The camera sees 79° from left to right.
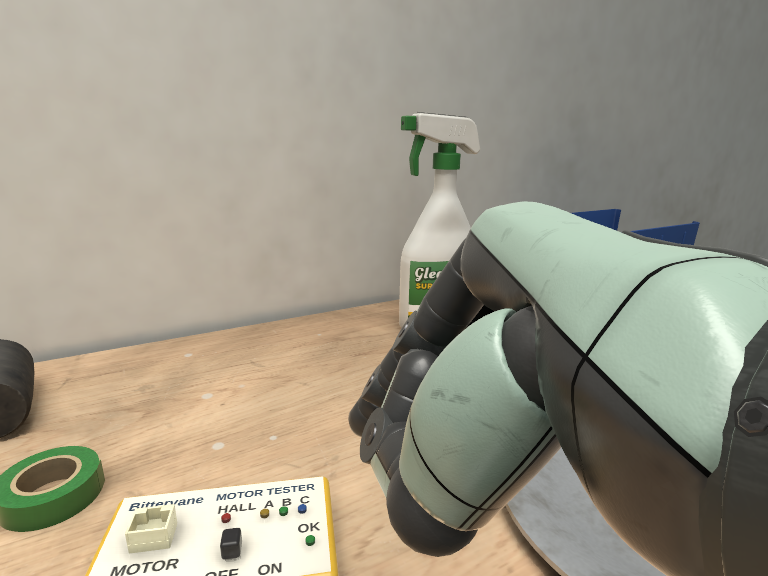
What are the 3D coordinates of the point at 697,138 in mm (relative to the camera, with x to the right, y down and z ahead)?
(692, -330, 1035)

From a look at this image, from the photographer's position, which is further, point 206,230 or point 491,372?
point 206,230

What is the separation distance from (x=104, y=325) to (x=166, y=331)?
0.068m

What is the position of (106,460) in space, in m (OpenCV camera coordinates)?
(-0.218, 0.135, 0.368)

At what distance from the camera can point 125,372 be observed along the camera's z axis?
50.1 centimetres

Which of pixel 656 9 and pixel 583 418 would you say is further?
pixel 656 9

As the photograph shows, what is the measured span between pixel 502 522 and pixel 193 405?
29.3 centimetres

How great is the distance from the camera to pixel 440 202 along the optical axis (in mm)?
566

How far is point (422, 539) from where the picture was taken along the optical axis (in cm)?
10.2

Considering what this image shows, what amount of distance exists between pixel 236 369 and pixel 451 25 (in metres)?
0.552

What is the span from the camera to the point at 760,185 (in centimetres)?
123.1

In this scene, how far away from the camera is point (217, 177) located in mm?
572

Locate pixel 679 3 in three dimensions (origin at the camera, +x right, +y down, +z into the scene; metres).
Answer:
(0.557, -0.537, 0.885)

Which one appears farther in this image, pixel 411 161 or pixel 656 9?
pixel 656 9

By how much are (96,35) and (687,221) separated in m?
1.196

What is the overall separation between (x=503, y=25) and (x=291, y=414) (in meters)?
0.642

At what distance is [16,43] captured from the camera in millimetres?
450

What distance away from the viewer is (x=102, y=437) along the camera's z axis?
395 millimetres

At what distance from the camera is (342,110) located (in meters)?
0.625

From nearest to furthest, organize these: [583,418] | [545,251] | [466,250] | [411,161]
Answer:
[583,418] → [545,251] → [466,250] → [411,161]

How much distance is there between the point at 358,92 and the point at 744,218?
1.162 m

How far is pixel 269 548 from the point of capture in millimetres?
257

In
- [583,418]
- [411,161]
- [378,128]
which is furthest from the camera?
[378,128]
